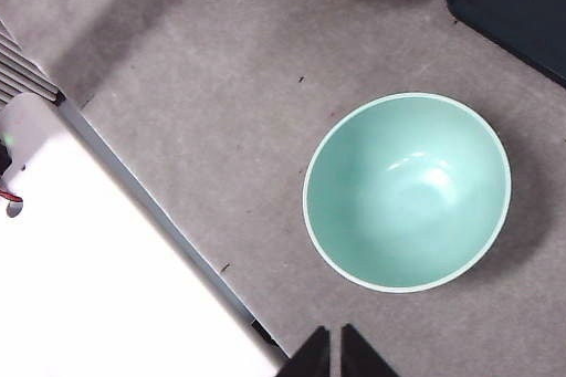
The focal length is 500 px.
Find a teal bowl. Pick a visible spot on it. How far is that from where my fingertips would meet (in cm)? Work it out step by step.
Where the fingertips would meet: pixel (336, 342), depth ≈ 12.3 cm
Teal bowl: pixel (408, 177), depth ≈ 34.0 cm
Ahead = object depth - fingertip depth = 34.0 - 12.3 = 21.7 cm
Right of the fingertips ≈ 5.1 cm
Down from the fingertips ≈ -6.1 cm
Distance = √(ahead² + right² + down²) = √(21.7² + 5.1² + (-6.1)²) = 23.1 cm
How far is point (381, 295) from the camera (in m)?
0.33
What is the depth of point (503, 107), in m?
0.34
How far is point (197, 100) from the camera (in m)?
0.42
